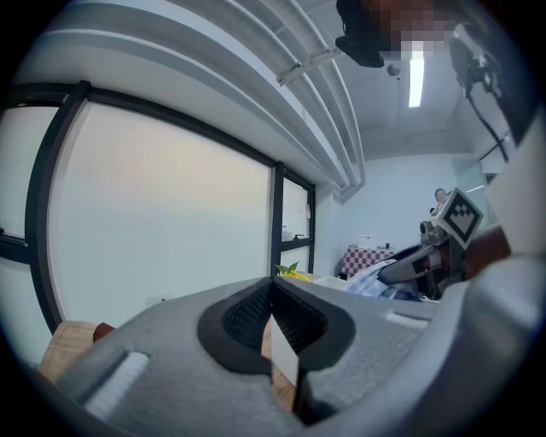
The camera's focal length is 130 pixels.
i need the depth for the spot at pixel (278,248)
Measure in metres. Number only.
1.251
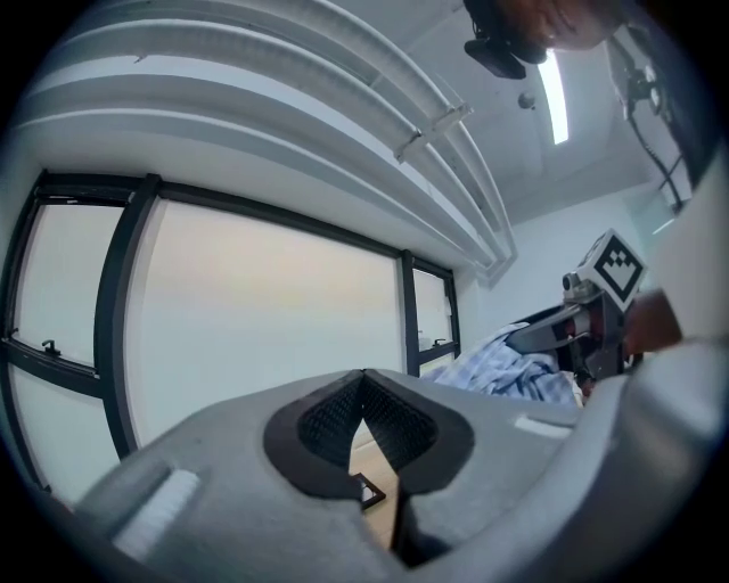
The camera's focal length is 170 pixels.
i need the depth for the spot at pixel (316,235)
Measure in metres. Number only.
0.985
